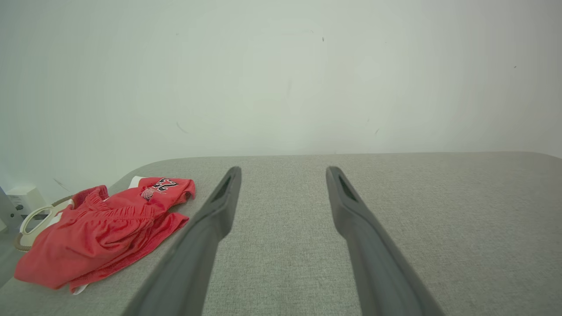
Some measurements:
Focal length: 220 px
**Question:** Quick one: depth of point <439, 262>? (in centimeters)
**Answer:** 21.5 centimeters

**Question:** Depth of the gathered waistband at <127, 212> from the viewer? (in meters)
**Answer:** 0.226 meters

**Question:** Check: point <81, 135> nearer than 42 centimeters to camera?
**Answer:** No

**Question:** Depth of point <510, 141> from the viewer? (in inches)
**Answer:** 24.0 inches

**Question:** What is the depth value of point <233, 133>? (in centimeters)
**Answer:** 59.7 centimeters

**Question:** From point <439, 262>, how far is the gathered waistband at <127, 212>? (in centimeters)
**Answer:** 33.0 centimeters

